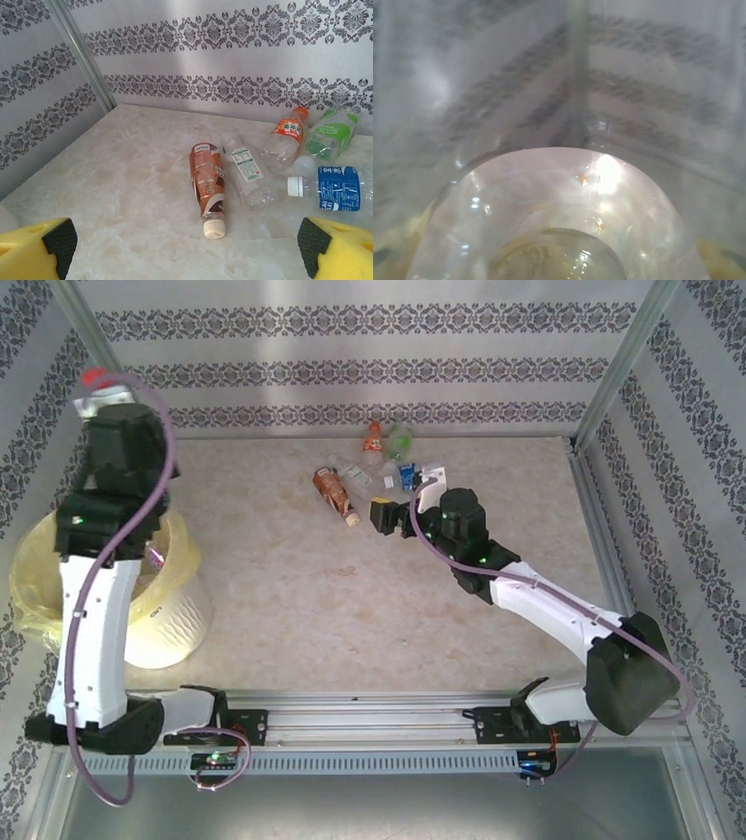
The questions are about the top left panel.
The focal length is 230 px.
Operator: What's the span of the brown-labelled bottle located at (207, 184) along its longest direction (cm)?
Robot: 16.7 cm or so.
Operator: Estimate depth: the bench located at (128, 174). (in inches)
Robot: The depth is 20.2 in.
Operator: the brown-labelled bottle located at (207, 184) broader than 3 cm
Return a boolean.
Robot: True
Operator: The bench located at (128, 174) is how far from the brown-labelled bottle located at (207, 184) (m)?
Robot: Around 0.216 m, point to point.
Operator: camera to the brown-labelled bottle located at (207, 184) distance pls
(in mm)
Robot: Estimated at 372 mm.
